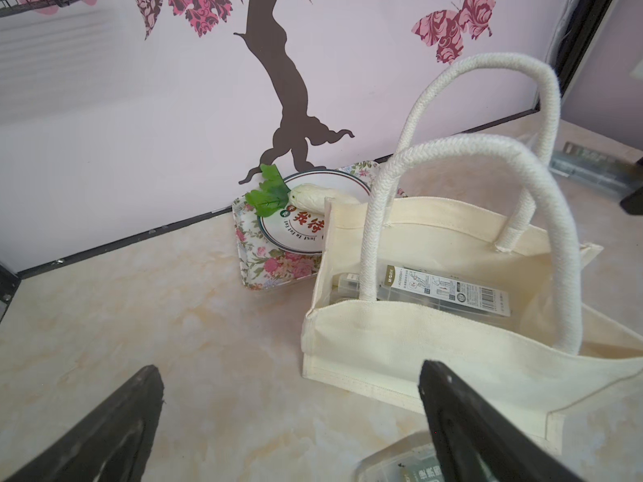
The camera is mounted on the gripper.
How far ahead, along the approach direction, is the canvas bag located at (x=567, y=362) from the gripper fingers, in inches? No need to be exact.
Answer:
About 2 in
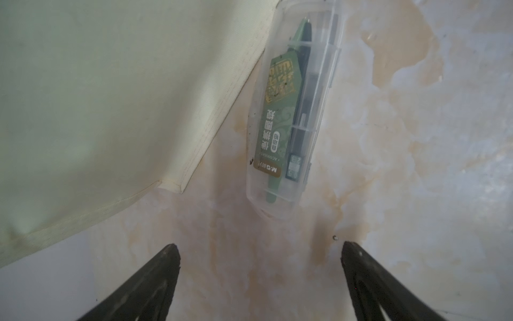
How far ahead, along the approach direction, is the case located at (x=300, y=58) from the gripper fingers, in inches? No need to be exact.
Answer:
About 2 in
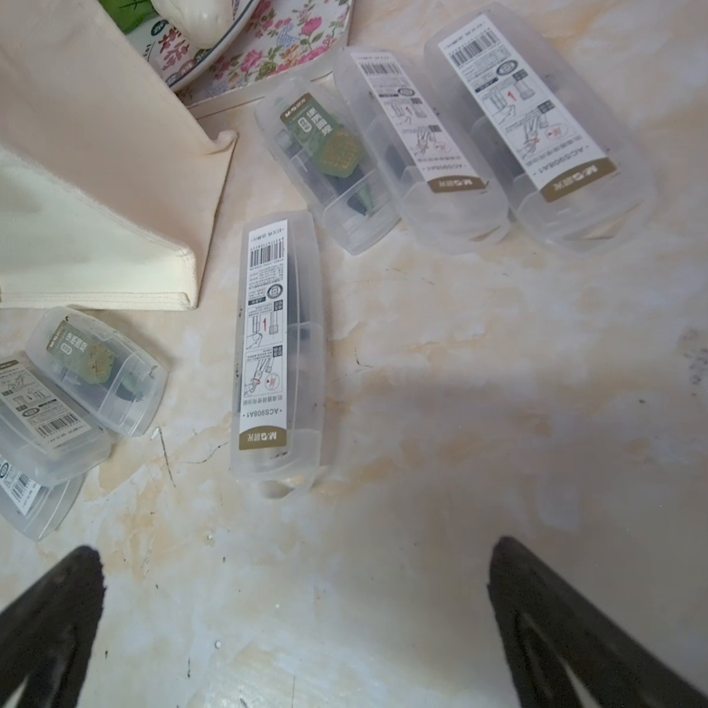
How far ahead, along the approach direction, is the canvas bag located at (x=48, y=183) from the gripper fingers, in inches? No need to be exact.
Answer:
About 5 in
